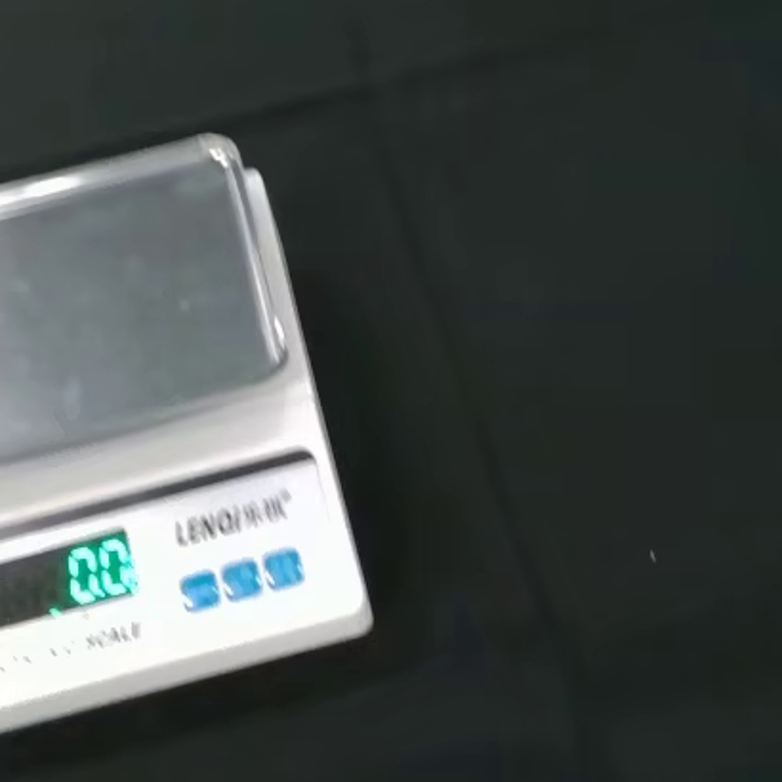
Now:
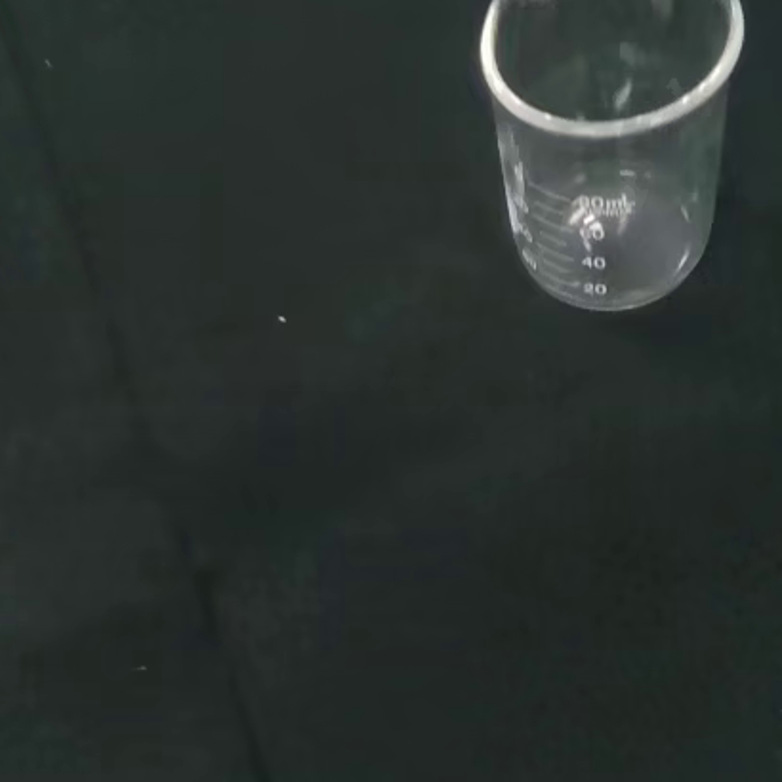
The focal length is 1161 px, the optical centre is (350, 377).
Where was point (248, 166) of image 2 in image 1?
[627, 442]
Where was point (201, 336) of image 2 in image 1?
[591, 556]
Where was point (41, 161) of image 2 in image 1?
[468, 409]
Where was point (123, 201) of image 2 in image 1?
[531, 449]
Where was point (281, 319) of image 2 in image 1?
[652, 556]
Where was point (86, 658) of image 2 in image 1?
[507, 768]
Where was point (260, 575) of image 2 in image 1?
[638, 735]
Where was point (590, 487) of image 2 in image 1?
out of view
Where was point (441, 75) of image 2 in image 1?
[775, 405]
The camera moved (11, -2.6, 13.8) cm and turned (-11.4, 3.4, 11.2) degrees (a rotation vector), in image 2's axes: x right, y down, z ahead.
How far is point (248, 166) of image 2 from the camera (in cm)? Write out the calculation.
Same point in image 1: (627, 442)
Lens distortion: small
Without the rotation = (627, 442) rotated by (11.4, -3.4, -11.2) degrees = (543, 163)
Shift in x = 543 - 248 = 295 px
Pixels from centre = 543 - 350 = 193 px
Depth = (focal length * move right - pixels from centre * move ahead) / shift = (1161 * 11 - 193 * 13.8) / 295 = (12771 - 2663.4) / 295 = 10107.6 / 295 = 34.3 cm
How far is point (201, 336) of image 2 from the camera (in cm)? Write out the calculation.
Same point in image 1: (591, 556)
Lens distortion: small
Without the rotation = (591, 556) rotated by (11.4, -3.4, -11.2) degrees = (526, 282)
Shift in x = 526 - 201 = 325 px
Pixels from centre = 526 - 350 = 176 px
Depth = (focal length * move right - pixels from centre * move ahead) / shift = (1161 * 11 - 176 * 13.8) / 325 = (12771 - 2428.8) / 325 = 10342.2 / 325 = 31.8 cm
